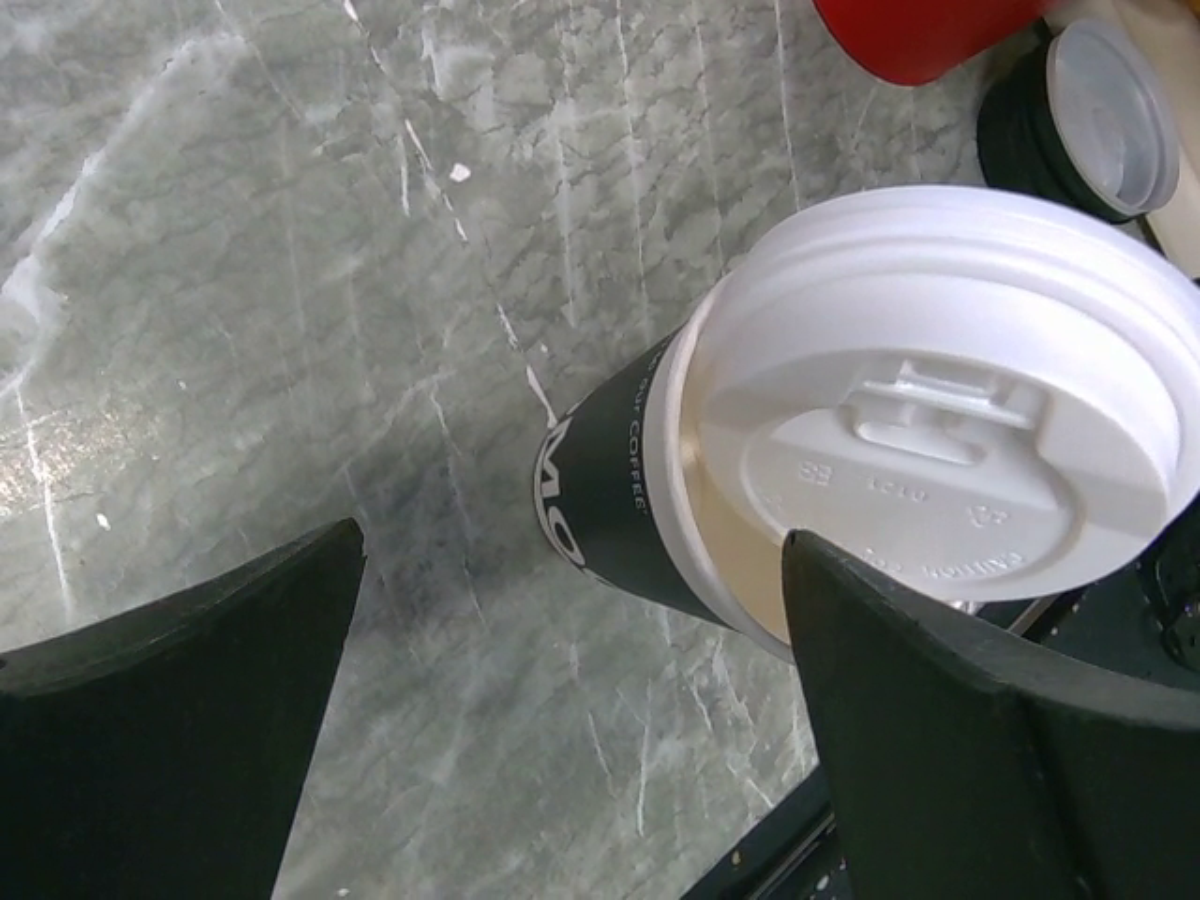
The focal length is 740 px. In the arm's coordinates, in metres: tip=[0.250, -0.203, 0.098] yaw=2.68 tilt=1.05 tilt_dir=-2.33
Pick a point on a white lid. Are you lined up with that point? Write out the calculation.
White lid: at (947, 375)
Where the gripper would land if lowered vertically: (451, 536)
Offset right in the image ≈ 0.029 m
Offset up in the image ≈ 0.025 m
Image right, in the arm's axes = (cos(yaw), sin(yaw)) = (cos(2.68), sin(2.68)) = (-0.895, 0.445)
Image up, in the arm's axes = (-sin(yaw), cos(yaw)) = (-0.445, -0.895)
Move = offset right · image right + offset up · image up = 0.029 · (-0.895, 0.445) + 0.025 · (-0.445, -0.895) = (-0.037, -0.009) m
Target = tip + move = (0.250, -0.203) + (-0.037, -0.009) = (0.213, -0.212) m
Distance to move = √((-0.037)² + (-0.009)²) = 0.038 m
Lined up (within 0.02 m)? 0.038 ≥ 0.02, so no
